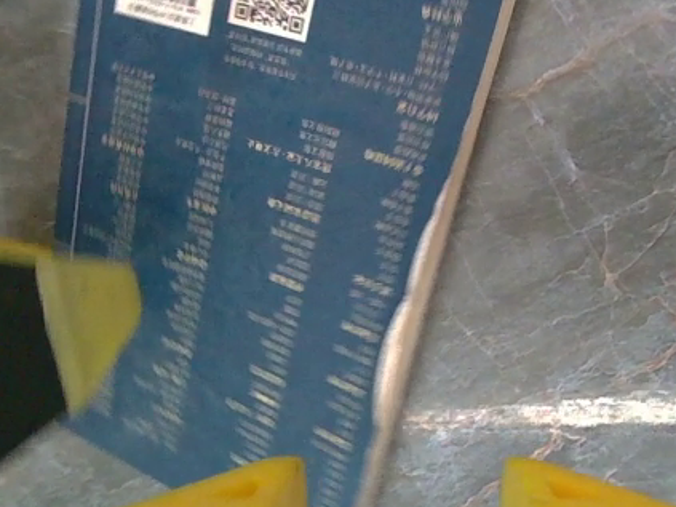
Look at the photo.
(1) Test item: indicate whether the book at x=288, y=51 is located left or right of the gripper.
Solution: left
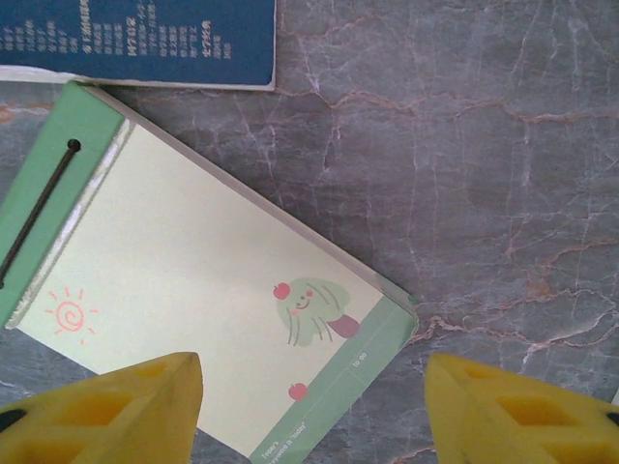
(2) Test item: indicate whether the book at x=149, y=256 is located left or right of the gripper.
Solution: left
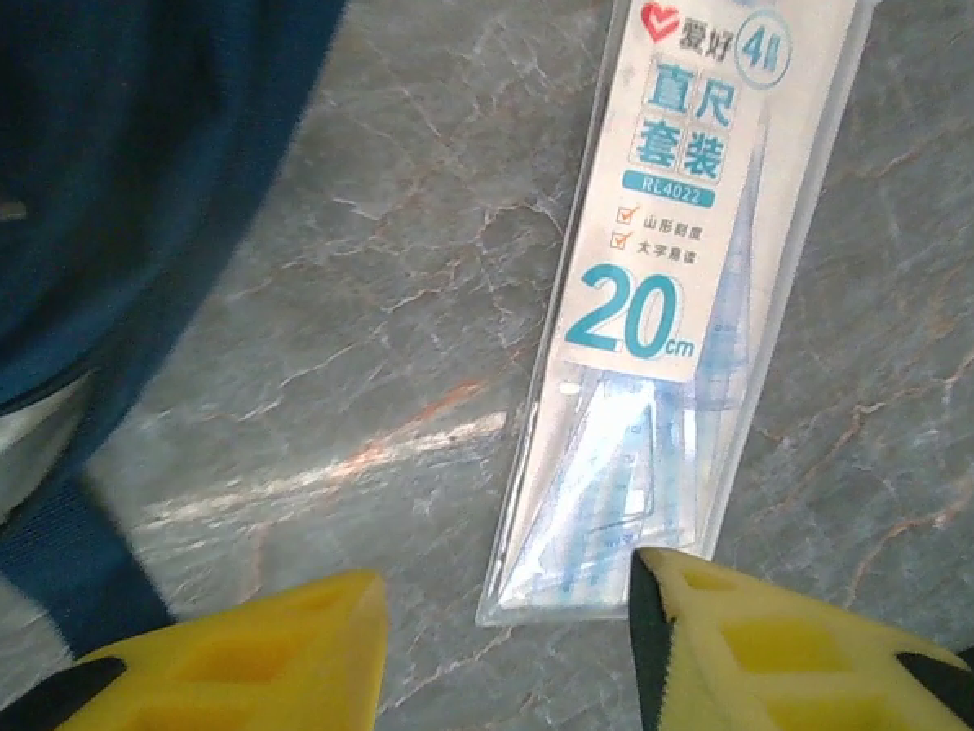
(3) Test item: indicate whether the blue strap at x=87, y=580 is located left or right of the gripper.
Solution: left
